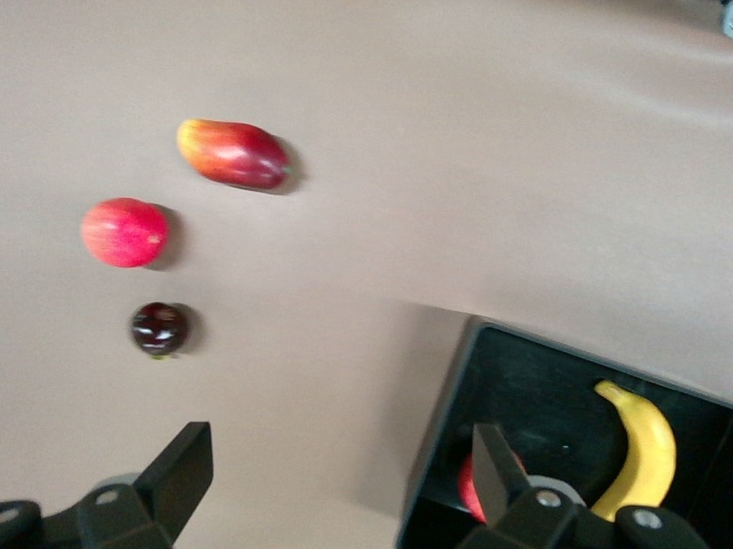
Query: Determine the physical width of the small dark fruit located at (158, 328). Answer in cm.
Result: Approx. 6.1 cm.
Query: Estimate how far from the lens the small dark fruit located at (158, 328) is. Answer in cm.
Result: Approx. 47.4 cm.
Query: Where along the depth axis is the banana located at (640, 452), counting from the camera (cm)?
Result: Approx. 45.1 cm.
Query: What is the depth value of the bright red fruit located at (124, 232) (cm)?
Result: Approx. 45.2 cm.
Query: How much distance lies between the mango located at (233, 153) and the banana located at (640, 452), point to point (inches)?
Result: Approx. 20.2 in.
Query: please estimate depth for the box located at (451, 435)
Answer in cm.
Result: Approx. 50.5 cm.
